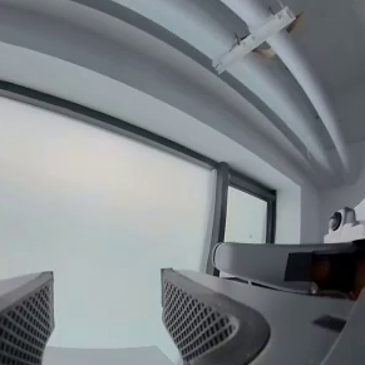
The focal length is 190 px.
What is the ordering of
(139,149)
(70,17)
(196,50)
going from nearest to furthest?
(70,17) < (196,50) < (139,149)

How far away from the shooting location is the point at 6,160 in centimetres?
60.2

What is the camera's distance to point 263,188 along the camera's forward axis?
1913mm

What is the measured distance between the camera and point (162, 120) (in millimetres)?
986

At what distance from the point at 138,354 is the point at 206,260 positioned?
0.89m

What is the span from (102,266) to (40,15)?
4.075ft

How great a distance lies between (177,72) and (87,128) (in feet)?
1.86

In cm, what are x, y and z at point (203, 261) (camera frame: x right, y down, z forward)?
(17.2, 55.7, 136.3)

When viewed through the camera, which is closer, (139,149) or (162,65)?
(162,65)

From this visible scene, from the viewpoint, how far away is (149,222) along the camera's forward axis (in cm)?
110.1

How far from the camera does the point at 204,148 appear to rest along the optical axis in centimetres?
128.1

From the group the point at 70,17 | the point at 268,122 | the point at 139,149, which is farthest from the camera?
the point at 268,122

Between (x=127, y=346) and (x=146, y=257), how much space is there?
1.886 ft

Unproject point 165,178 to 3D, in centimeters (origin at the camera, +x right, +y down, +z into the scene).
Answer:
(-10.8, -2.4, 121.7)

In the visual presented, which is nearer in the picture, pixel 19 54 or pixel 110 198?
pixel 19 54

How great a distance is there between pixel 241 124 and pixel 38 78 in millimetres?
1195

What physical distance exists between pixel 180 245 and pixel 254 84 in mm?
1023

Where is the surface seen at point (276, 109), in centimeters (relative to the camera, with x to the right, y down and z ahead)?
(59.1, -42.5, 115.8)

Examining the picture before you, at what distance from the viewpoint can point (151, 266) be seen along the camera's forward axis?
1076mm

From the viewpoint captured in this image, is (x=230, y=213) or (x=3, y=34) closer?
(x=3, y=34)

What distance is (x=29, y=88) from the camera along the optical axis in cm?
64.8

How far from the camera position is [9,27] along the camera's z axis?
39.3cm

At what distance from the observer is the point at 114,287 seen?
0.90m
